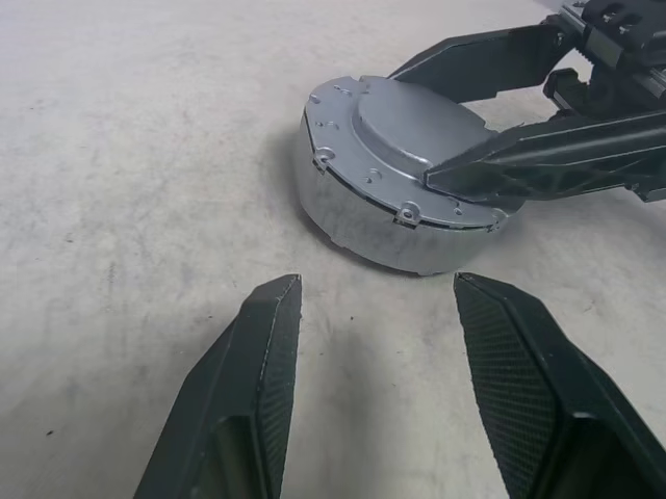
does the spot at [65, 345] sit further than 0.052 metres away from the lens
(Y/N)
Y
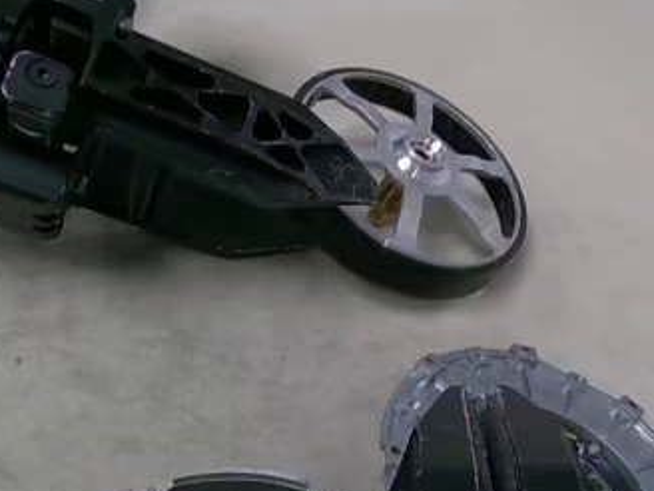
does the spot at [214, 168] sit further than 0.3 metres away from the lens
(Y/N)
N
